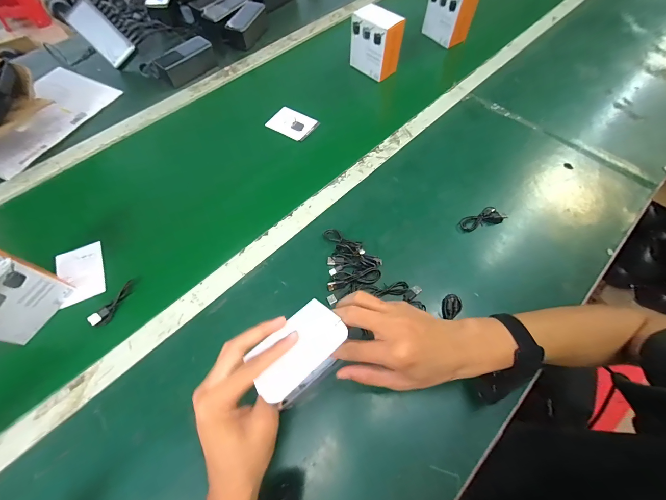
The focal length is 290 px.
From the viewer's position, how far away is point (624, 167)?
0.517m

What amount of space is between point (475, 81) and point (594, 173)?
32.3 centimetres

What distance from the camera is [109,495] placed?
340 mm

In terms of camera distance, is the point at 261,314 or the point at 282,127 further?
the point at 282,127

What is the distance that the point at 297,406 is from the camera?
37.8 centimetres

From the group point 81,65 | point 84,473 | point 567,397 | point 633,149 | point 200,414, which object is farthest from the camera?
point 81,65

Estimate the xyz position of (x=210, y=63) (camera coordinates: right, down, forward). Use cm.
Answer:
(-28.5, -43.5, 68.2)

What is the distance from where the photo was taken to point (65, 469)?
13.63 inches

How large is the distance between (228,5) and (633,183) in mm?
973

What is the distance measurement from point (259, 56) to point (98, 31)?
344 mm

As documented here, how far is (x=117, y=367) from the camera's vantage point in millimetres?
397

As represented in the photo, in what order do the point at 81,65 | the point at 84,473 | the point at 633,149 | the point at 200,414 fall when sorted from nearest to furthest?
the point at 200,414
the point at 84,473
the point at 633,149
the point at 81,65

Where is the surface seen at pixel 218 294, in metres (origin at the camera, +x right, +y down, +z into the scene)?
(-0.175, 0.068, 0.444)

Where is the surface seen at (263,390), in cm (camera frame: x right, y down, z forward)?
(-6.1, 12.2, 25.6)

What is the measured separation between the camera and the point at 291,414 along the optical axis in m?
0.373

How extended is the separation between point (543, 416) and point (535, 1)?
1.389 m

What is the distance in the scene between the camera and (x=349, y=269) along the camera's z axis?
1.481ft

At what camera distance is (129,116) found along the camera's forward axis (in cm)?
63.5

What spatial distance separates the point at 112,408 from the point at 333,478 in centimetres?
29.4

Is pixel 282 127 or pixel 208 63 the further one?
pixel 208 63

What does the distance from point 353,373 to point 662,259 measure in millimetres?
1039

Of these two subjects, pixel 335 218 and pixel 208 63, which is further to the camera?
pixel 208 63

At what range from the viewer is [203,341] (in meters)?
0.413
